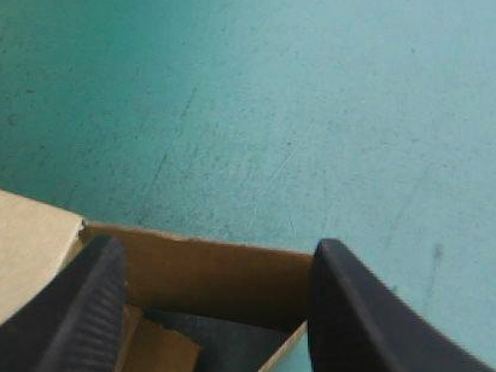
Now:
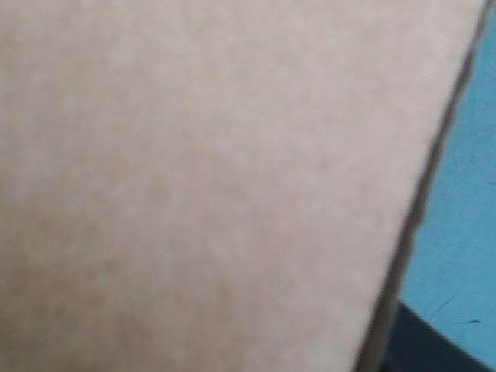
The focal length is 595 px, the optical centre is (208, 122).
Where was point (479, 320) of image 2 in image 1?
out of view
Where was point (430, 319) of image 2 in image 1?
out of view
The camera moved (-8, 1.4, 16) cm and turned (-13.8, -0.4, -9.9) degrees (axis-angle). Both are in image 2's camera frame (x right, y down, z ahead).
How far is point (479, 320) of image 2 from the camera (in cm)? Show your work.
In image 1: out of view, so can't triangulate
Estimated depth ≈ 23.9 cm
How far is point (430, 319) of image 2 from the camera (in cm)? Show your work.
In image 1: out of view, so can't triangulate
Estimated depth ≈ 23.9 cm
